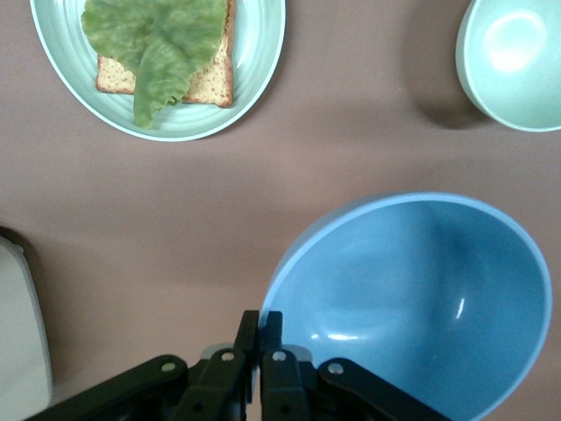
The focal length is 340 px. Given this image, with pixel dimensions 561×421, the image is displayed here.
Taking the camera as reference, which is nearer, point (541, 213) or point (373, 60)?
point (373, 60)

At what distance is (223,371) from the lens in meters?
0.109

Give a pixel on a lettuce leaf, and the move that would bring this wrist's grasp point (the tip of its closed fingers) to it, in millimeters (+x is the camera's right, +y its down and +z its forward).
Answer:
(163, 45), offset (-81, -192, 94)

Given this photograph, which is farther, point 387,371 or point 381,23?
point 381,23

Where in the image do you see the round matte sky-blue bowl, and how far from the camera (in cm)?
(420, 299), 19.0 cm

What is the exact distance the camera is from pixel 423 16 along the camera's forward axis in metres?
0.285

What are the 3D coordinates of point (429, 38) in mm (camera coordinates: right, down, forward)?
(126, -152, 291)

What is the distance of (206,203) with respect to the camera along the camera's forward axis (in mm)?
345

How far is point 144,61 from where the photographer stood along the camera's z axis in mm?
263

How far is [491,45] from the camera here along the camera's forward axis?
287 millimetres

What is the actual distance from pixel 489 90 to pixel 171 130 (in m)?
0.281

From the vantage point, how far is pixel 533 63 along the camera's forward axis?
11.35 inches

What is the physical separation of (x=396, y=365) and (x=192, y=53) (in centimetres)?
26.3

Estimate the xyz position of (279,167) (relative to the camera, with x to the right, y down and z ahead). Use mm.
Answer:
(-4, -46, 331)

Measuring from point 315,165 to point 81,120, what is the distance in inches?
8.90

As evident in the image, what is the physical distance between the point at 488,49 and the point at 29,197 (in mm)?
456

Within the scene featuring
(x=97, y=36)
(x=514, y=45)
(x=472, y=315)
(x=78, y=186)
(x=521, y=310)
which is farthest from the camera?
(x=78, y=186)

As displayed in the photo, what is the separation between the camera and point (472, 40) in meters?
0.281

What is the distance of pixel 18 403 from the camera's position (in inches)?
13.87

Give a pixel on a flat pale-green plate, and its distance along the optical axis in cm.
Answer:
(263,52), 28.5 cm

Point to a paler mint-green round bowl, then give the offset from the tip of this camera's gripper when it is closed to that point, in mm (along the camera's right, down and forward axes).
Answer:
(515, 60), offset (211, -194, 126)
